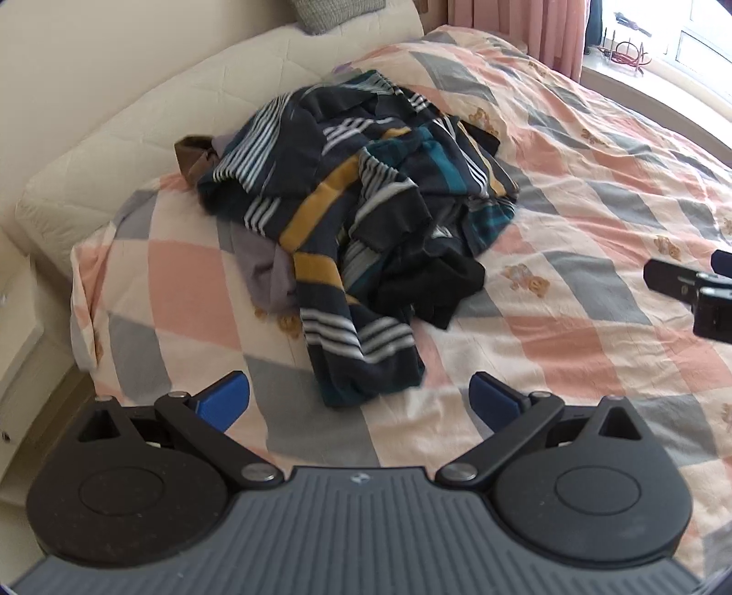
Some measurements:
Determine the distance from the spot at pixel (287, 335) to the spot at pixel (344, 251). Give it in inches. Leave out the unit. 4.8
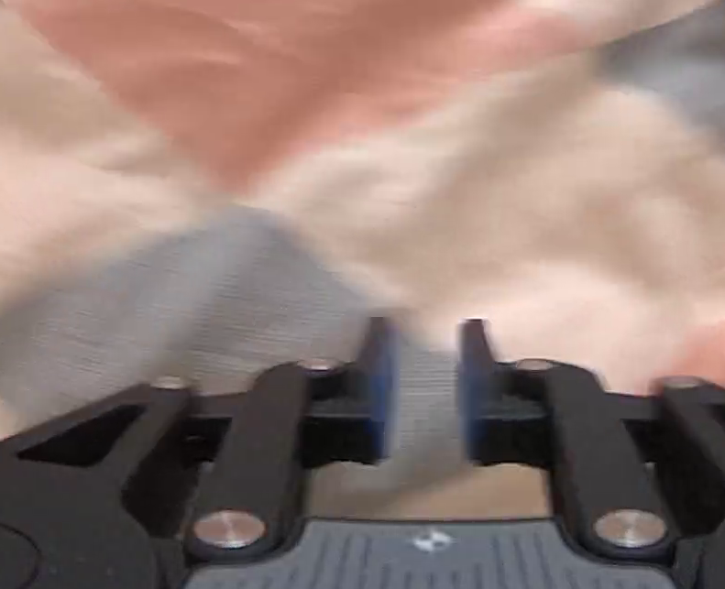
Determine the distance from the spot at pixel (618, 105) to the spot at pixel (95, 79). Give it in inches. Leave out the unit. 7.8
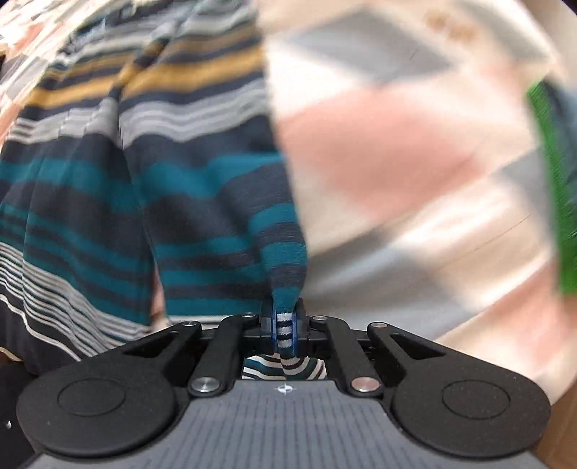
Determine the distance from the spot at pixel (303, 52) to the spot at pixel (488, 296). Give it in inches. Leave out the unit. 12.5
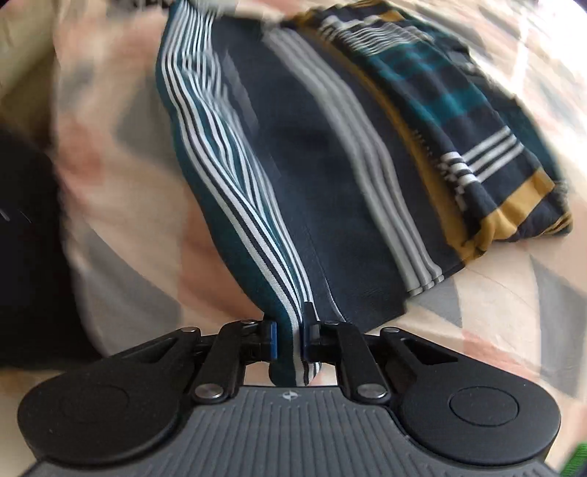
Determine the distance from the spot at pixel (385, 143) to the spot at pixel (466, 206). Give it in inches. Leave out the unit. 3.9
